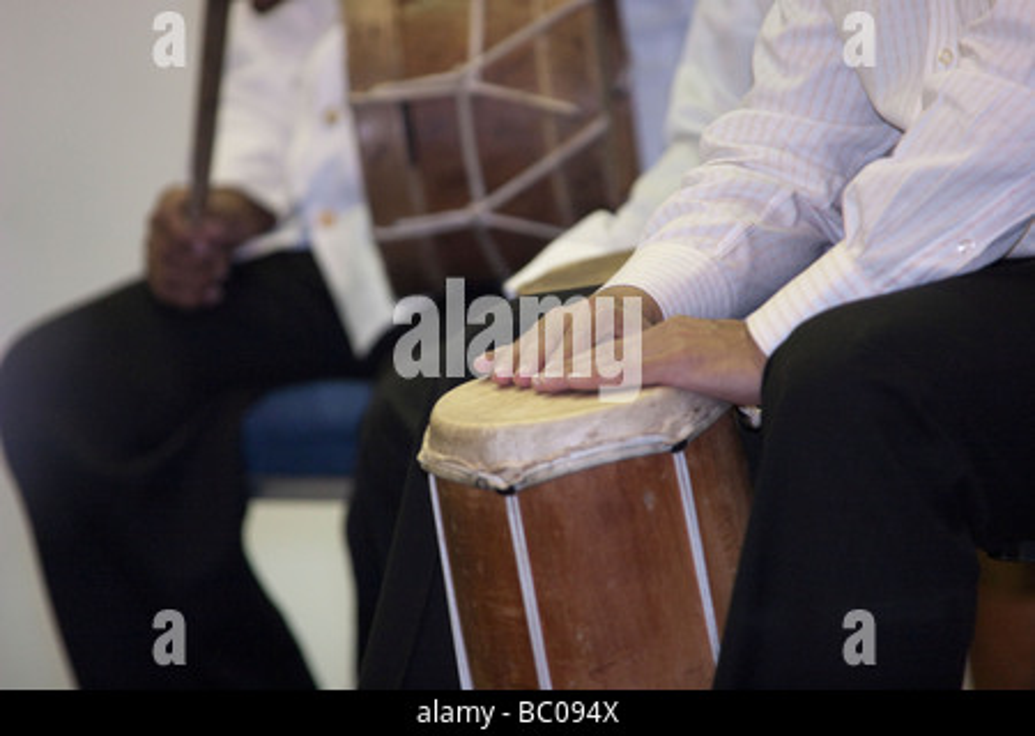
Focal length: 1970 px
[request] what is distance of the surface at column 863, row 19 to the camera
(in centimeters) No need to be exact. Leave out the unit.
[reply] 151
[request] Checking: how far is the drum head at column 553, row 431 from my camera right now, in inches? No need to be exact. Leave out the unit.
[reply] 53
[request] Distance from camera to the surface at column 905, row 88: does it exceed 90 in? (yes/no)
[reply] no
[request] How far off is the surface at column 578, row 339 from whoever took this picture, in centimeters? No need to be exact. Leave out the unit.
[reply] 143
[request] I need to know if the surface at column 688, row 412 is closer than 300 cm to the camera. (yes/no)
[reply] yes
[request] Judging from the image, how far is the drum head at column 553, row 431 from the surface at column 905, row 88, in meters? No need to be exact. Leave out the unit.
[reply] 0.41
